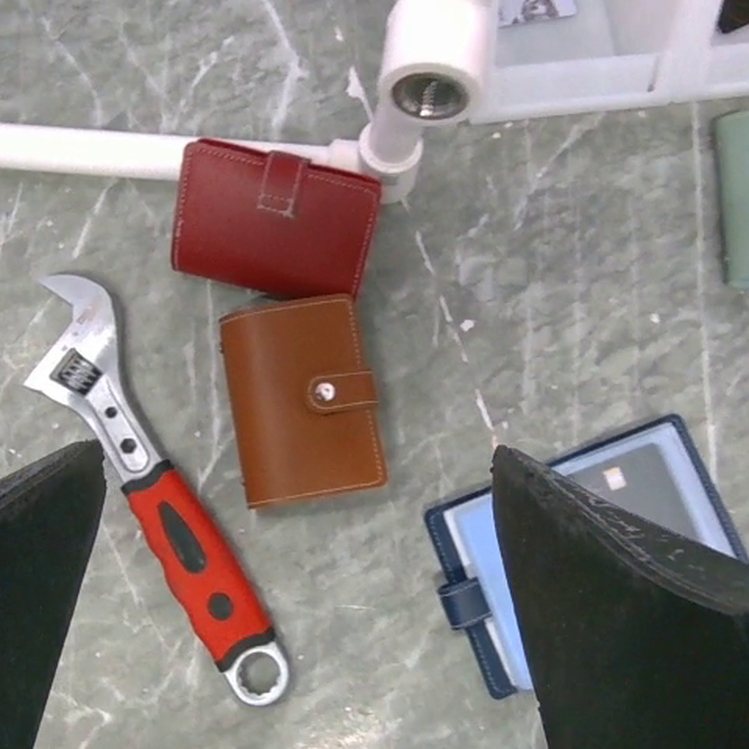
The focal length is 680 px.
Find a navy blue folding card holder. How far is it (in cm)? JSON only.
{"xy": [472, 539], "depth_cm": 34.4}
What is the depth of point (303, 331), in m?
0.357
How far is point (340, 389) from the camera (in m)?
0.348
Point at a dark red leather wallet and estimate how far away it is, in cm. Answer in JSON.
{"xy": [275, 219], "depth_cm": 35.0}
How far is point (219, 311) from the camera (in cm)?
38.6
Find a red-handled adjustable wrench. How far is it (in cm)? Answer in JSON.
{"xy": [155, 482], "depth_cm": 35.4}
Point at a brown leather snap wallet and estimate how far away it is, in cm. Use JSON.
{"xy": [303, 401], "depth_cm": 34.9}
